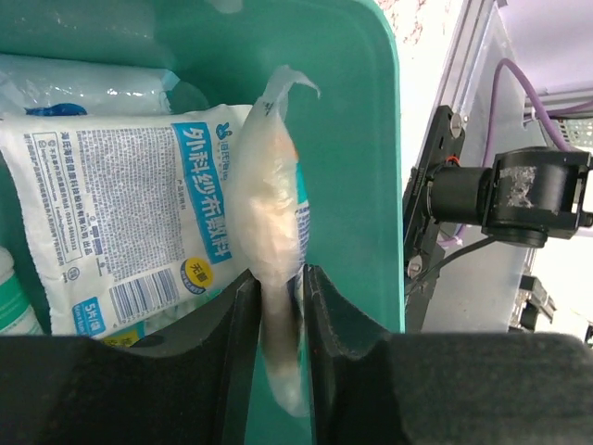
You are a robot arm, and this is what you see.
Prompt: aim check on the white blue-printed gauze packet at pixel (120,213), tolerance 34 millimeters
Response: no

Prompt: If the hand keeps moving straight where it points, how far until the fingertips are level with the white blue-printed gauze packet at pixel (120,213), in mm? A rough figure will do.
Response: 17 millimeters

